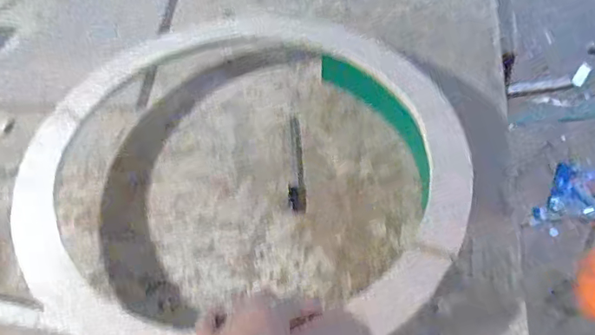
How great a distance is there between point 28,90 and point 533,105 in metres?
1.676

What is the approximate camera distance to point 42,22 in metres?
0.869

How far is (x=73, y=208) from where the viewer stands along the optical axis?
2.102 feet

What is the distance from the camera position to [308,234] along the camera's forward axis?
607mm

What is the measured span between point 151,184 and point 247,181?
0.123 meters

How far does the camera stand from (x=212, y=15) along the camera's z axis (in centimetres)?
87.3

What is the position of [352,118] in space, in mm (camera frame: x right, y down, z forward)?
(75, -67, 717)

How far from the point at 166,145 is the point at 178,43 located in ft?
0.622

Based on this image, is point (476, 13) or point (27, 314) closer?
point (27, 314)

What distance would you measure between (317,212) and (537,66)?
1639 millimetres

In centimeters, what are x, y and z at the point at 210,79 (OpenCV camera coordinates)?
(-12.8, -13.0, 77.3)

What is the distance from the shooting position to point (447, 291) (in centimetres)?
55.9

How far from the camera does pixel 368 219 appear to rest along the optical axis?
616mm

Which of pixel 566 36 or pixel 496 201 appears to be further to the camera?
pixel 566 36

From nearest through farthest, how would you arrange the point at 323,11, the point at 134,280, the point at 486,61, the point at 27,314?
the point at 27,314 → the point at 134,280 → the point at 486,61 → the point at 323,11

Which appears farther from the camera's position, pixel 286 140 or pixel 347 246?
pixel 286 140

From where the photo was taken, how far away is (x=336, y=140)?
0.696 m

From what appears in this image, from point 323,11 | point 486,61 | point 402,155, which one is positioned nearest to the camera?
point 402,155

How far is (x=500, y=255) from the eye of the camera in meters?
0.578

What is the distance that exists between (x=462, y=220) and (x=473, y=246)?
0.067 metres

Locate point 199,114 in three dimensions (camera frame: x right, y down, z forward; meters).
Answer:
(-0.137, -0.074, 0.738)

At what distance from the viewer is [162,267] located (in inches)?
23.04

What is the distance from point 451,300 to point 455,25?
45.7 centimetres
